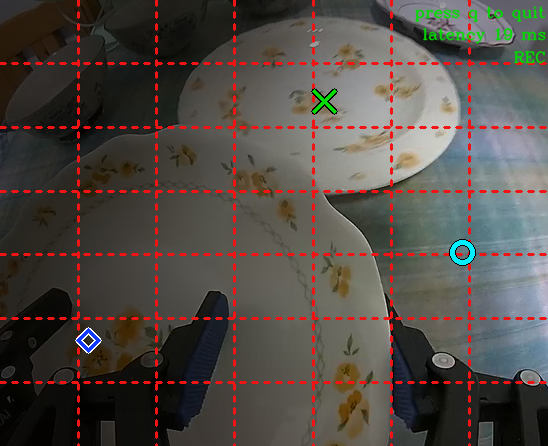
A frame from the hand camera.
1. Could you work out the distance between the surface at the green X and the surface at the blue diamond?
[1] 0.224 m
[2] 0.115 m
1
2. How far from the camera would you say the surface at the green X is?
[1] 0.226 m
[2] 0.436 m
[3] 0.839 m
1
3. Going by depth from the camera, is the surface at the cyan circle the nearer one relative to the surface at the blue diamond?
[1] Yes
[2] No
2
